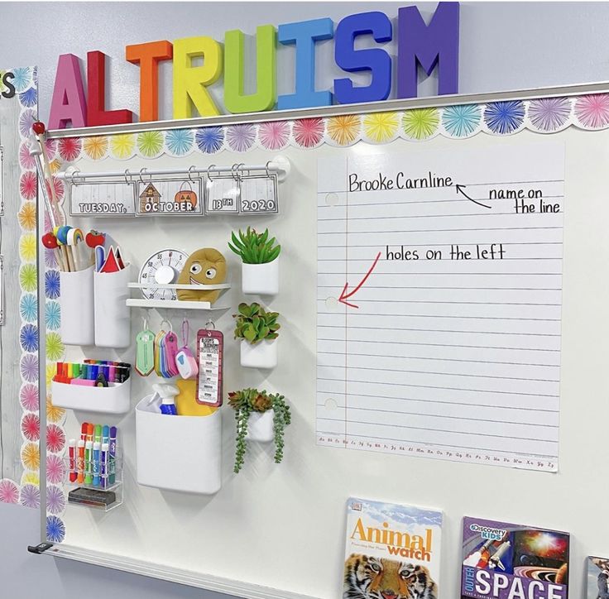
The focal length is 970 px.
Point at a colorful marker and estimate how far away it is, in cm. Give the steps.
Location: (112, 456)
Opposite edges: (111, 485), (113, 426)
Size in pixels = sqrt((113 - 111)^2 + (485 - 426)^2) = 59 px
Real size: about 14.5 cm
Distance from the camera = focal length * real size / size in pixels = 970 * 14.5 / 59 = 238.4 cm
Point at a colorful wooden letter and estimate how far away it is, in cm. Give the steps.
Location: (363, 58)
Opposite edges: (362, 101), (364, 12)
Size in pixels = sqrt((364 - 362)^2 + (101 - 12)^2) = 89 px
Real size: about 19.4 cm
Distance from the camera = focal length * real size / size in pixels = 970 * 19.4 / 89 = 211.4 cm
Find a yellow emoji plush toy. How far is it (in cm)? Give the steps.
Location: (202, 275)
Opposite edges: (189, 299), (215, 250)
Size in pixels = sqrt((215 - 189)^2 + (299 - 250)^2) = 55 px
Real size: about 12.8 cm
Distance from the camera = focal length * real size / size in pixels = 970 * 12.8 / 55 = 225.7 cm
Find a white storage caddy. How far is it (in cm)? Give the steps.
Location: (178, 450)
Opposite edges: (136, 419), (221, 481)
Size in pixels = sqrt((221 - 136)^2 + (481 - 419)^2) = 105 px
Real size: about 24.6 cm
Distance from the camera = focal length * real size / size in pixels = 970 * 24.6 / 105 = 227.3 cm
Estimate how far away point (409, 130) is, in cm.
211.8
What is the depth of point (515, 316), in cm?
205.7
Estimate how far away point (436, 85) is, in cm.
211.0
